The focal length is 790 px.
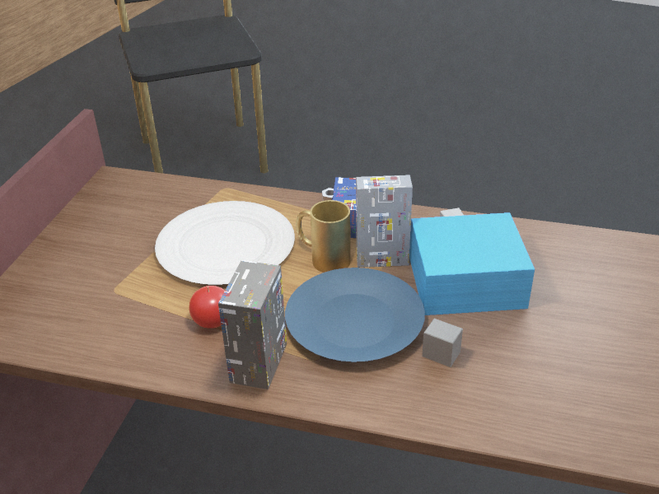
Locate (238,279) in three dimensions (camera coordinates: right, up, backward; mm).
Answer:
(-132, -47, -1148)

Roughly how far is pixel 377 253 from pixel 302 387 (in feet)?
1.035

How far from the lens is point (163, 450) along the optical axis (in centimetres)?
192.4

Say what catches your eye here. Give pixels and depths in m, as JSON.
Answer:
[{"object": "box", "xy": [469, 263], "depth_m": 1.288}, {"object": "block", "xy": [441, 342], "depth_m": 1.203}, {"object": "plate", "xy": [354, 314], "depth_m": 1.318}]

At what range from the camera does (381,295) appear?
1.350 metres

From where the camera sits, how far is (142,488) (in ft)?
6.031

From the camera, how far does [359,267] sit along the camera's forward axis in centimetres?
138.7

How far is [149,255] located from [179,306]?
0.164 m

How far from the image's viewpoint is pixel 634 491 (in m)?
1.062

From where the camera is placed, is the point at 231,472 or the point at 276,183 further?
the point at 276,183

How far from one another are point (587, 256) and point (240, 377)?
2.212 feet

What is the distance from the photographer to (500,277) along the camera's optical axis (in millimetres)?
1279

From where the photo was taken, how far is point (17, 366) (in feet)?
4.111

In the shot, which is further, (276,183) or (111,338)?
(276,183)

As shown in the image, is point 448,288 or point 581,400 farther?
point 448,288

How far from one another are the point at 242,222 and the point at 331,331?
1.164ft

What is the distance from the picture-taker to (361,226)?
136.8 cm

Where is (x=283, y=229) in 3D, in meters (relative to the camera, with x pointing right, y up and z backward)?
(-0.087, 0.034, -1.502)
